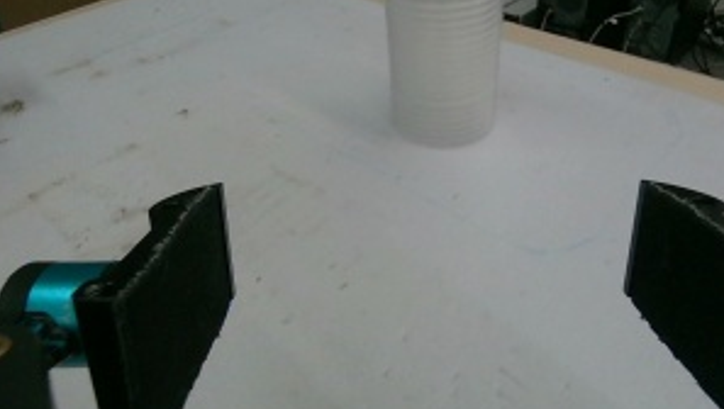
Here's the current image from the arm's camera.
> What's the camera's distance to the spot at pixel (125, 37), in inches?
20.9in from the camera.
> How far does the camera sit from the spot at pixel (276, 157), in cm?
Roughly 34.9cm.
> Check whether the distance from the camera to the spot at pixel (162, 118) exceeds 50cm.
no
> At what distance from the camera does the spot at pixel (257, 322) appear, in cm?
Somewhere near 24.8cm.
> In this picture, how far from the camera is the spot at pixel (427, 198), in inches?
About 11.9in from the camera.
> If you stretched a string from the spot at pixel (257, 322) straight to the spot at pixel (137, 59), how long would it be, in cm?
Estimated: 34.5cm.
